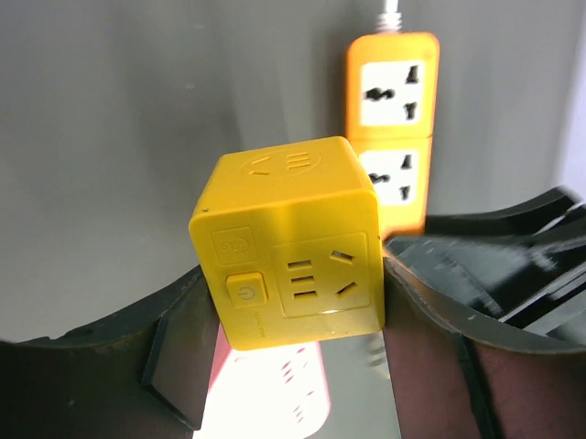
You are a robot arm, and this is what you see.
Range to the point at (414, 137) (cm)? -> 20.8 centimeters.
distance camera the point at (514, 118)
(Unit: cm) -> 36.0 centimeters.
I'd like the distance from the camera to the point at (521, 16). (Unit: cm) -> 31.7 centimeters.
